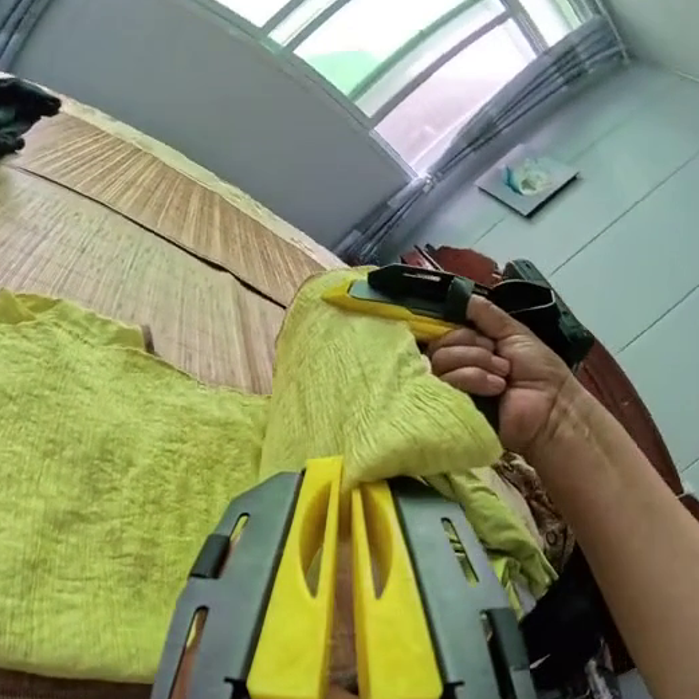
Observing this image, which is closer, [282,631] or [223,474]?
[282,631]

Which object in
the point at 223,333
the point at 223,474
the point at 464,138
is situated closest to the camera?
the point at 223,474

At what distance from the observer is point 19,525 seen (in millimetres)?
187

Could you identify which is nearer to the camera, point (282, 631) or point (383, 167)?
point (282, 631)

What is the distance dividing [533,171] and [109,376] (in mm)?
2941

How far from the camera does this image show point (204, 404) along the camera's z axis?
17.83 inches

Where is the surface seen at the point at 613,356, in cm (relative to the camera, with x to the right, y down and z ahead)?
(130.1, -5.2, 165.2)

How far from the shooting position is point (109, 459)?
0.288m

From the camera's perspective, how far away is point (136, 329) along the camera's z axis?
1.485 feet

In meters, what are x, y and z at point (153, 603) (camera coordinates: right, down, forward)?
(-0.155, 0.183, 0.220)

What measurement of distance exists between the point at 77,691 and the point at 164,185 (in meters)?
1.234

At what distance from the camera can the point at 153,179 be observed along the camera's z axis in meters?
1.045

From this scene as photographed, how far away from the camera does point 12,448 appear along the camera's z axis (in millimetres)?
227

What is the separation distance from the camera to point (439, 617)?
6.2 cm

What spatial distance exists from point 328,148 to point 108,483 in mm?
2641

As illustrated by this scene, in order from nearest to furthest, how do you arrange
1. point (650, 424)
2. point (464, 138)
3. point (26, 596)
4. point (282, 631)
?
point (282, 631) → point (26, 596) → point (650, 424) → point (464, 138)

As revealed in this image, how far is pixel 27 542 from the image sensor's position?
0.182 metres

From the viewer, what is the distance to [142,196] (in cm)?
87.1

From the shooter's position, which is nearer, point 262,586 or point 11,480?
point 262,586

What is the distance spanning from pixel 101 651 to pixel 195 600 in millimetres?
214

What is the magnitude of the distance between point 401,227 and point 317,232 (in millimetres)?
661

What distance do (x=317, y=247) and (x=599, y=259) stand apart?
60.65 inches

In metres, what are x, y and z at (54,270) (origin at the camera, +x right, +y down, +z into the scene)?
(-0.408, -0.143, 0.450)
